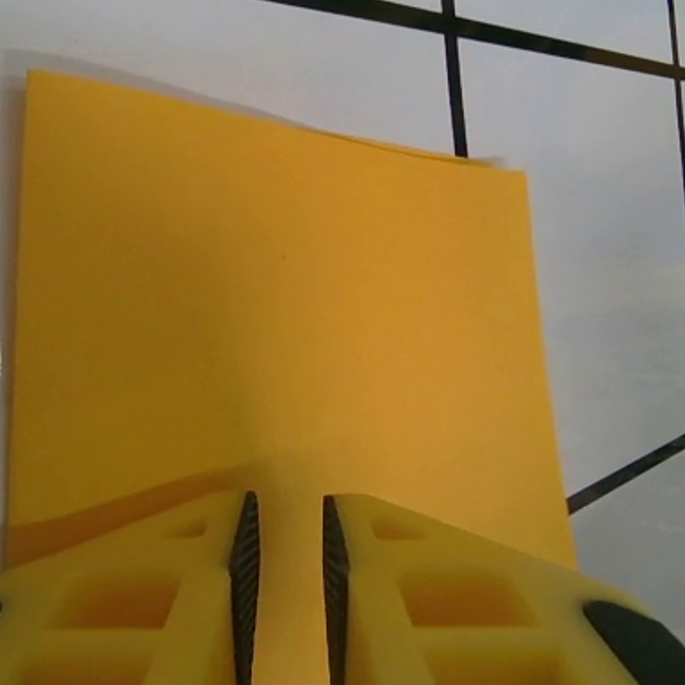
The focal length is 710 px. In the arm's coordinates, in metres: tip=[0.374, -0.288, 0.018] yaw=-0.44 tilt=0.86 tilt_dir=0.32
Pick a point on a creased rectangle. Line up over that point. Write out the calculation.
Creased rectangle: pixel (264, 282)
Going straight down, the gripper lands at: (254, 513)
Error right in the picture ≈ 0.001 m
Error up in the picture ≈ 0.033 m
Picture right, in the arm's axes = (cos(yaw), sin(yaw)) = (cos(-0.44), sin(-0.44)) = (0.905, -0.426)
Picture up, in the arm's axes = (-sin(yaw), cos(yaw)) = (0.426, 0.905)
Move = error right * picture right + error up * picture up = 0.001 * (0.905, -0.426) + 0.033 * (0.426, 0.905) = (0.015, 0.029) m
Goal = tip + move = (0.374, -0.288) + (0.015, 0.029) = (0.389, -0.259) m
Distance to move = sqrt(0.015^2 + 0.029^2) = 0.033 m
Lined up already (within 0.02 m)? 0.033 >= 0.02, so no
